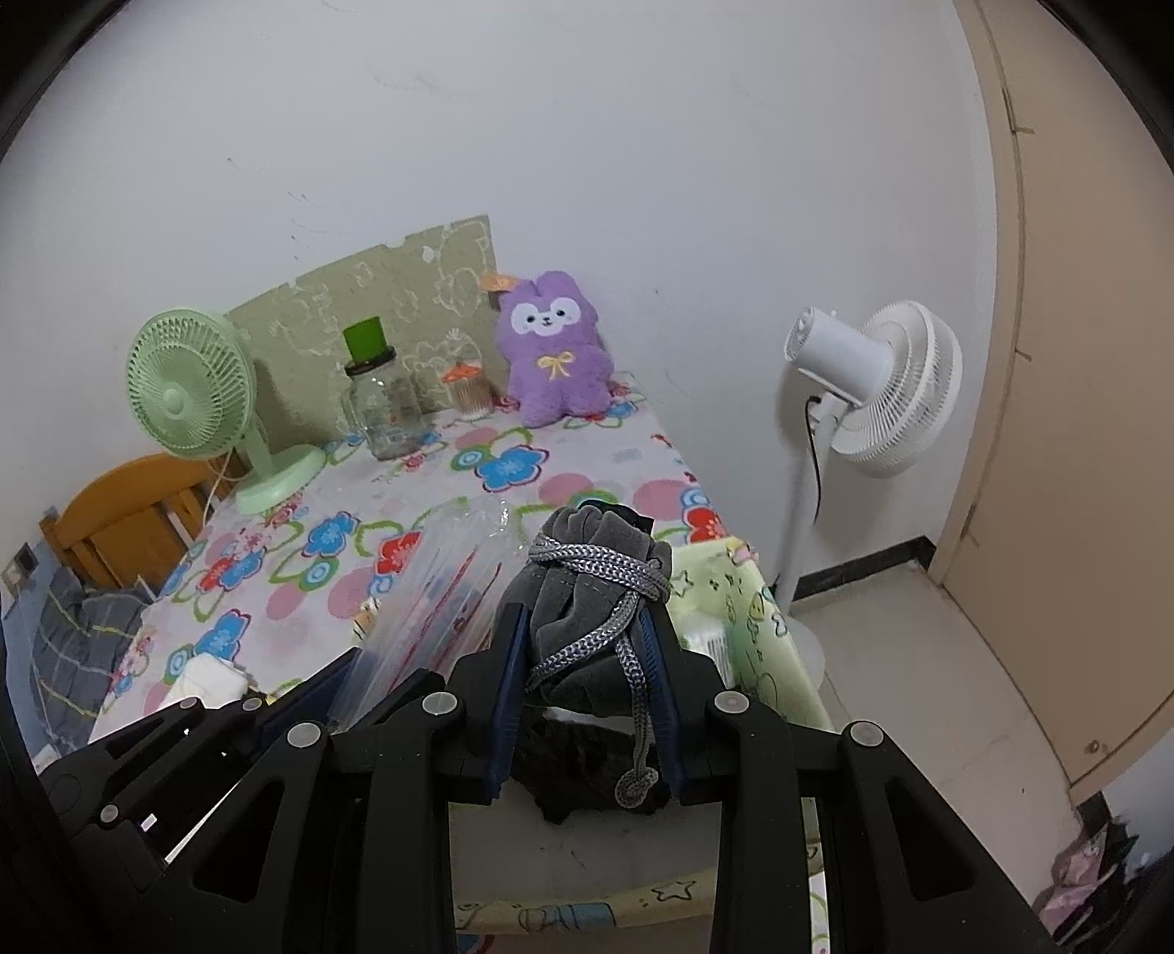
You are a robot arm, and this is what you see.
Q: Suppose the green lid and the white fan trade spots. Would the green lid then be the one farther left in the image?
A: no
Q: Scanning the photo from the right edge inward, does the purple plush toy show up earlier than the white fan?
A: no
Q: Starting at the green lid and applying the offset to the purple plush toy twice, on which side of the purple plush toy do you land, right or left?
A: right
